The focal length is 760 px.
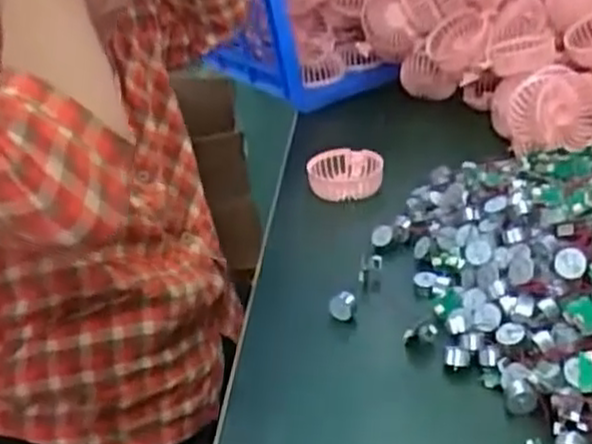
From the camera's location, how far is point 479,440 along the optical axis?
56.8 centimetres

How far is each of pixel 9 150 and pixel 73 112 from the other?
0.05 meters

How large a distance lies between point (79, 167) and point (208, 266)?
1.117ft

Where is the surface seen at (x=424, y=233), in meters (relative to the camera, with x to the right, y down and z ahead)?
(0.132, 0.012, 0.766)

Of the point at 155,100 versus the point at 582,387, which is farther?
the point at 155,100

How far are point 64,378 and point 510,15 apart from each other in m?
0.73

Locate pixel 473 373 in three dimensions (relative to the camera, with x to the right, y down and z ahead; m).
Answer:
(0.146, 0.124, 0.606)

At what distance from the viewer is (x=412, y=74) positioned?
1111 mm

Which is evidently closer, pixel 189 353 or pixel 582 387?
pixel 582 387

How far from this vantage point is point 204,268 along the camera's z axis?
2.908 ft

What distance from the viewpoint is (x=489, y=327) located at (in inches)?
23.84

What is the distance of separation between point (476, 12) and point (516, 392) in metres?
0.64

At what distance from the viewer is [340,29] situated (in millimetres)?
1175

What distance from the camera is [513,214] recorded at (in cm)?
69.1

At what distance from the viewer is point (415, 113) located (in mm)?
1129

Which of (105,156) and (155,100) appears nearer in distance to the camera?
(105,156)

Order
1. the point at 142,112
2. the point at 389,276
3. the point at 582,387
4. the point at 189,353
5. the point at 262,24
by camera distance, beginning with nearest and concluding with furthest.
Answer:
the point at 582,387 → the point at 389,276 → the point at 189,353 → the point at 142,112 → the point at 262,24

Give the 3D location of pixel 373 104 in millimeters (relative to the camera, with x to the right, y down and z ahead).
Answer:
(117, -174, 1136)

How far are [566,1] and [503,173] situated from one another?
1.176 ft

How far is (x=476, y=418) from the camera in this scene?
1.917ft

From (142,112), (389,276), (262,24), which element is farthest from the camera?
(262,24)

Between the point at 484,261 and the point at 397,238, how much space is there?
5.67 inches

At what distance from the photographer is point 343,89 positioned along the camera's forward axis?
121.4cm
